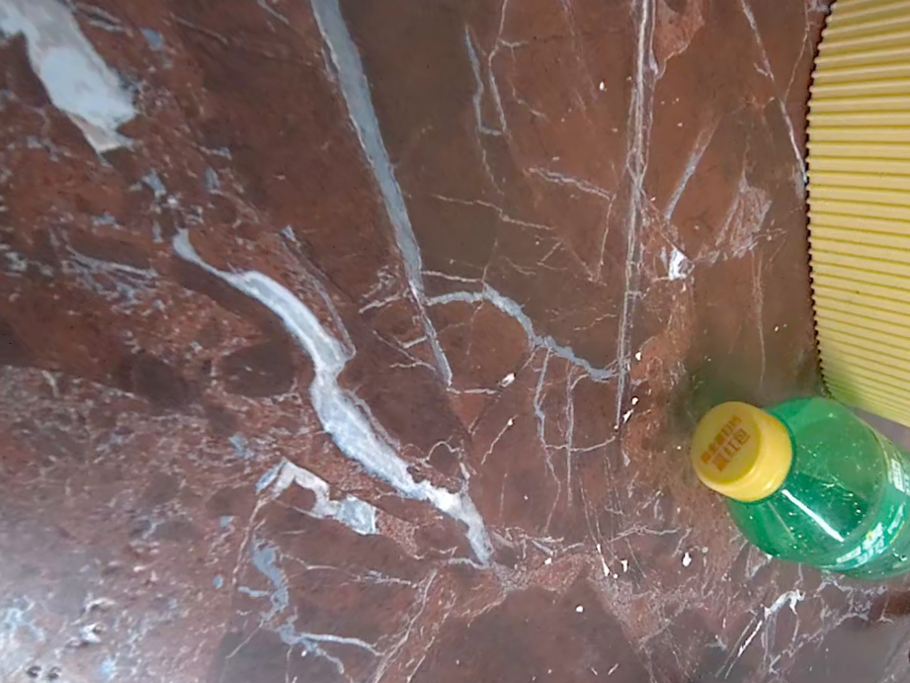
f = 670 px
**To be horizontally centred in the wrist-camera photo, does the yellow cap @ column 738, row 451 need to move right or left?**
Left

**Does the yellow cap @ column 738, row 451 have a width below 7 centimeters?**
Yes

**Which horizontal direction should the green bottle be moved so that it is in the centre of the image, not off to one side?**
Left

